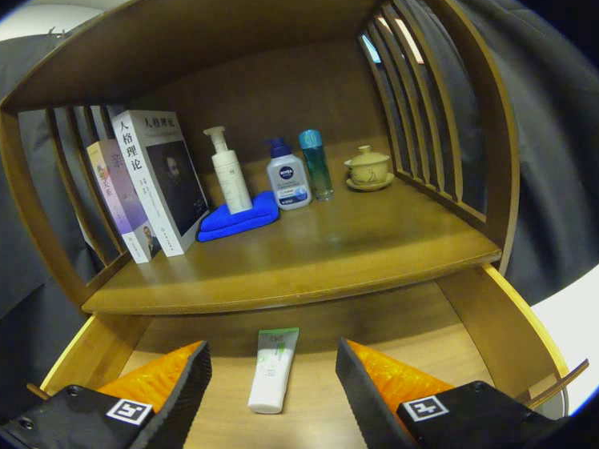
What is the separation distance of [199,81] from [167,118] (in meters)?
0.136

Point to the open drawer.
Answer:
[499,327]

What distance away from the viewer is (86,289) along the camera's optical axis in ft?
0.932

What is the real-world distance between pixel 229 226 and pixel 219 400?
29.1 cm

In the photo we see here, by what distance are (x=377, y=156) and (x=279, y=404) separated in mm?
440

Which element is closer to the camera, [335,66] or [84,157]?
[84,157]

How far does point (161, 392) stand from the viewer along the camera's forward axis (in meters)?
0.073

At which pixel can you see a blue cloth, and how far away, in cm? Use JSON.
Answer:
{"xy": [239, 219], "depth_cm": 40.4}

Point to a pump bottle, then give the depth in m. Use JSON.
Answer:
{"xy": [229, 171], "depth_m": 0.432}

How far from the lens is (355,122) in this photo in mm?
487

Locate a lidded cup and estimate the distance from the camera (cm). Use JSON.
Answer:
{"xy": [368, 167], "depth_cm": 42.5}

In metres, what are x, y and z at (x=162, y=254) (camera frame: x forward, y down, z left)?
(0.388, 0.055, 0.224)

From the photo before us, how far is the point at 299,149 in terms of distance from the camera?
51.1cm

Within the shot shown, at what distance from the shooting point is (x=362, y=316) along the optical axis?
0.319 m

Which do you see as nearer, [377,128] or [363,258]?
[363,258]

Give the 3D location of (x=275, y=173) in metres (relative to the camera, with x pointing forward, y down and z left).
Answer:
(0.426, -0.098, 0.039)

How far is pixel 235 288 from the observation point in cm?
25.9

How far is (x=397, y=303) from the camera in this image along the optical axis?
322mm

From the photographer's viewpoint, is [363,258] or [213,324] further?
[213,324]

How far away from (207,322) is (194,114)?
0.468 m

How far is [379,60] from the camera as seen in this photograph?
0.343 metres
